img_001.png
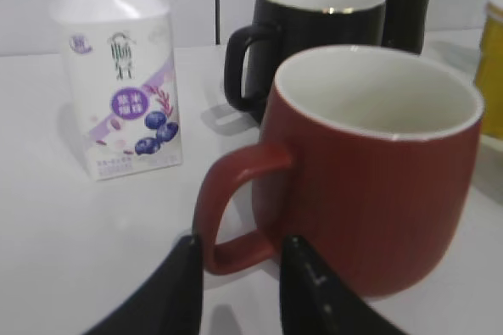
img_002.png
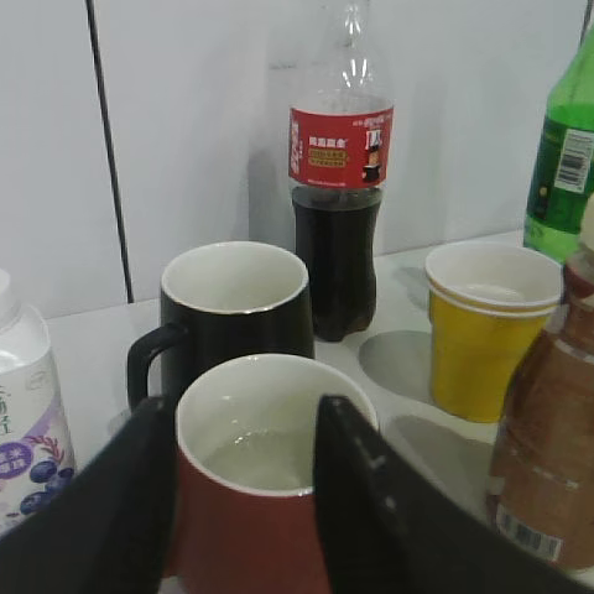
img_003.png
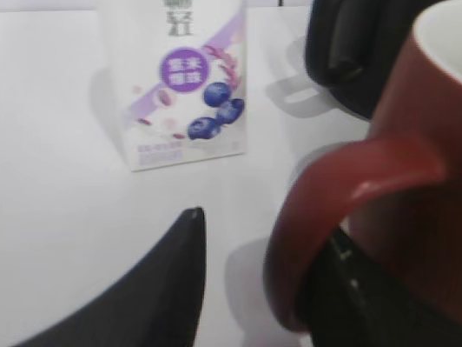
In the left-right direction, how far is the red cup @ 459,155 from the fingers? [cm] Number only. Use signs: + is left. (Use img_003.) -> -4.6
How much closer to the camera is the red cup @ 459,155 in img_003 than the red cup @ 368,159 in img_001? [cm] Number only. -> 4.3
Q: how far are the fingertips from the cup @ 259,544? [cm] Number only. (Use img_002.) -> 9.0
